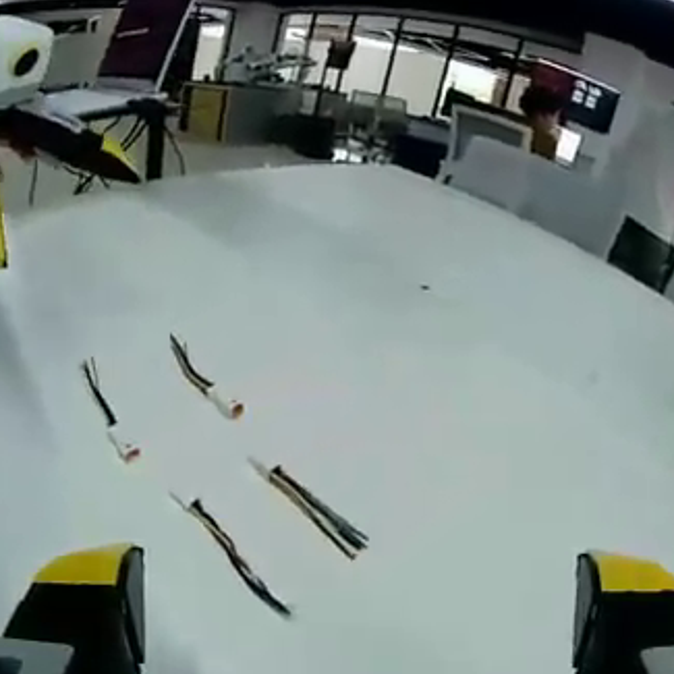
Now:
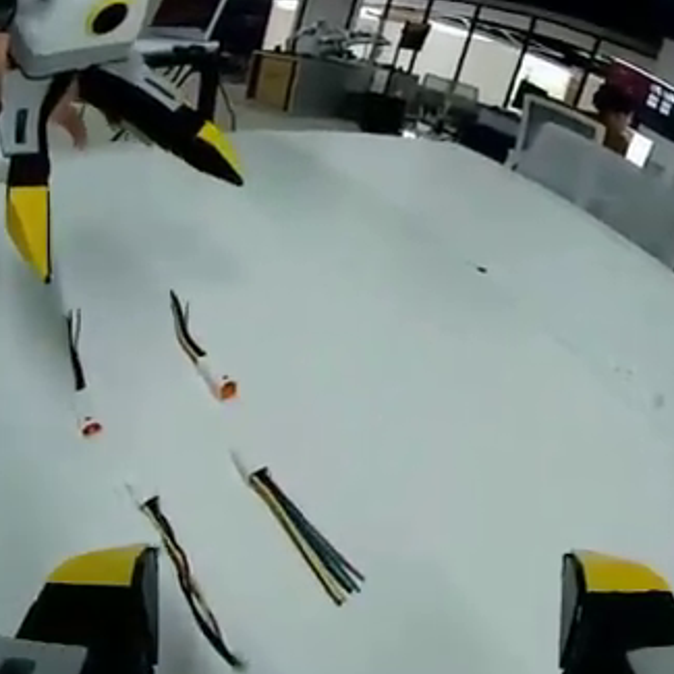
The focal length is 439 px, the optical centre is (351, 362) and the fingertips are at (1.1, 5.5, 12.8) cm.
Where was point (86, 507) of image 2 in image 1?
[140, 513]
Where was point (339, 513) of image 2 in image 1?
[349, 494]
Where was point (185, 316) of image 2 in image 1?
[186, 354]
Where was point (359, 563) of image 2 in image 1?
[364, 528]
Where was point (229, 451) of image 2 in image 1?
[247, 457]
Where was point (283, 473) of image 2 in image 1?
[292, 467]
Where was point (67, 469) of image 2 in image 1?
[116, 487]
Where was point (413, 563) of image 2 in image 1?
[412, 529]
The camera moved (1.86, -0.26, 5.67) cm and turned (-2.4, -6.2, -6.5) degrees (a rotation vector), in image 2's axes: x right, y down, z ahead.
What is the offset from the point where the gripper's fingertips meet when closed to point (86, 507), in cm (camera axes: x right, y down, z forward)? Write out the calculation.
Match in image 1: (140, 513)
Lens distortion: too large to triangulate
Depth ≈ 15.5 cm
Right of the camera ≈ -11.3 cm
Down from the camera ≈ 6.2 cm
From the fingertips = (right, down, depth) − fingertips = (-11.3, 6.2, 15.5) − (1.1, 5.5, 12.8) = (-12.4, 0.7, 2.7) cm
Would the fingertips close on that exact spot? no
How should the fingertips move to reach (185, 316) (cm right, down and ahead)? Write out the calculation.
Match in image 1: (186, 354)
Lens distortion: small
Corrected for the turn = (186, 354) rotated by (2.4, 6.2, 6.5) degrees = (241, 321)
Disparity in x = 241 − 185 = 56 px
Pixels from centre = 241 − 351 = -110 px
Depth = (focal length × move right − pixels from centre × move ahead) / disparity = (439 × 1.86 − (-110) × 5.67) / 56 = (816.54 − (-623.7)) / 56 = 1440.24 / 56 = 25.7 cm
Right of the camera ≈ -10.3 cm
Down from the camera ≈ -2.9 cm
From the fingertips = (right, down, depth) − fingertips = (-10.3, -2.9, 25.7) − (1.1, 5.5, 12.8) = (-11.4, -8.4, 12.9) cm
Would the fingertips close on that exact spot? no
